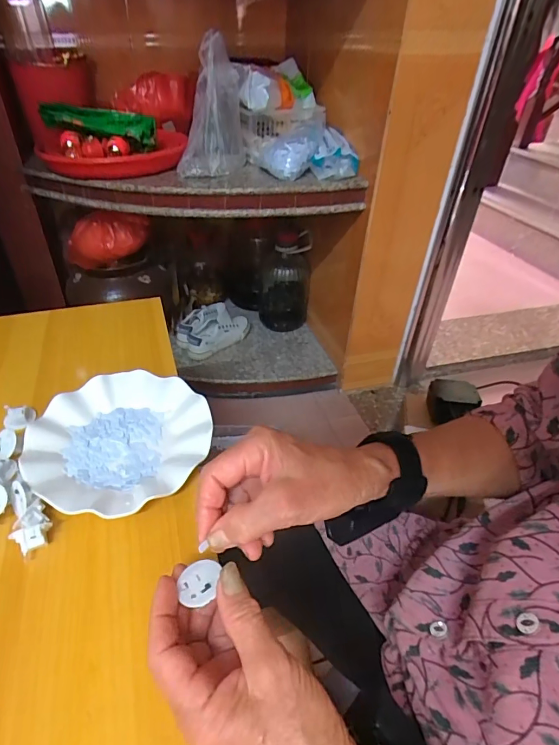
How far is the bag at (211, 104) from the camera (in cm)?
90.0
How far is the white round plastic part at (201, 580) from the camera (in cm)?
28.3
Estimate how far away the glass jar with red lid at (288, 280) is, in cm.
136.4
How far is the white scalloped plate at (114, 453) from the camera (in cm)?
43.8
